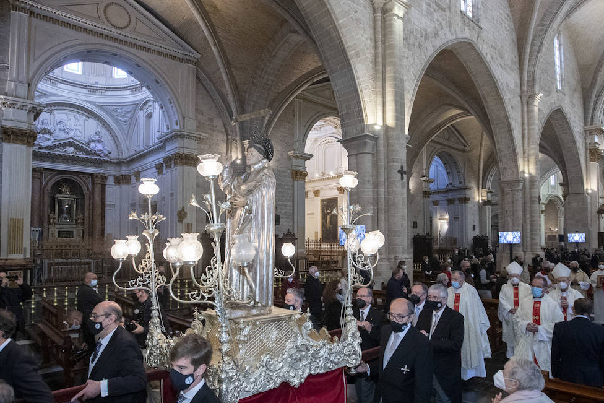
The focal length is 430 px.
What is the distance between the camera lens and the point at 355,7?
10760 mm

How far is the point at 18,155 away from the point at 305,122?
11776 millimetres

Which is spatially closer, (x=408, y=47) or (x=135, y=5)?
(x=408, y=47)

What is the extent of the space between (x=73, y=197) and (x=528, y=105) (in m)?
24.0

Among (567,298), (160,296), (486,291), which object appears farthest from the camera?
(486,291)

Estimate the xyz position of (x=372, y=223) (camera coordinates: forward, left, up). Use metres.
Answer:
(10.67, -1.81, -0.55)

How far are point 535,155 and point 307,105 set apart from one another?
10.8 m

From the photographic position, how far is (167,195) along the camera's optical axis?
1838cm

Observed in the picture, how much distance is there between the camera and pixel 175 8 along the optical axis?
16.6 m

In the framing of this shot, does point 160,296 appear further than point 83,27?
No

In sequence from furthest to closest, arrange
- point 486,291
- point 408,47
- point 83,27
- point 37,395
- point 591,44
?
point 591,44 > point 83,27 > point 408,47 > point 486,291 > point 37,395

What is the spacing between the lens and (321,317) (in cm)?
751

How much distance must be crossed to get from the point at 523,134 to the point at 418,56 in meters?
8.25

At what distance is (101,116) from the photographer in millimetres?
24877

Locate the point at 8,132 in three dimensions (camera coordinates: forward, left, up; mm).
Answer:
(13687, 8696, 2047)

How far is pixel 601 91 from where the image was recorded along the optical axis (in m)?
23.3

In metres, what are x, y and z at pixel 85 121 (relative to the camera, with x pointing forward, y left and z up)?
(25.06, 11.93, 4.39)

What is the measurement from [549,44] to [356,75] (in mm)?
14121

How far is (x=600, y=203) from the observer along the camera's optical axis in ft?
81.6

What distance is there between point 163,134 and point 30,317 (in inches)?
355

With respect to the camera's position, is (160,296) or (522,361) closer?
(522,361)

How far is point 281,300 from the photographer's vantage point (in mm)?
9762

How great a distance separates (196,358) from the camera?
229 centimetres
